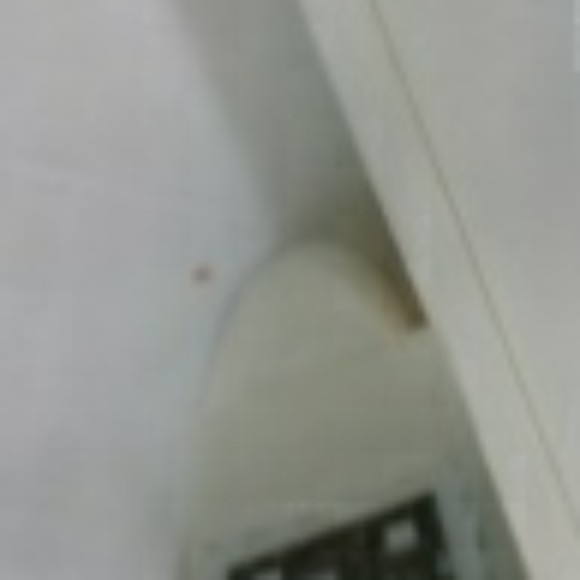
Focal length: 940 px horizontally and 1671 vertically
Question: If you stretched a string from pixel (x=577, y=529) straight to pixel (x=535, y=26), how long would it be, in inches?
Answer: 1.4

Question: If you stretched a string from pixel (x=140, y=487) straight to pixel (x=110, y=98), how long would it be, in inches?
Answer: 1.3

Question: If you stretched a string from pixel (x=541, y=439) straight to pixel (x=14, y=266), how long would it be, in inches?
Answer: 2.8

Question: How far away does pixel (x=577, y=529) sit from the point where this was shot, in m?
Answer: 0.115

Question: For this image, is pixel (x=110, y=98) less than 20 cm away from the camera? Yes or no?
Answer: yes

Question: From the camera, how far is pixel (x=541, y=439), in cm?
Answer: 11.3

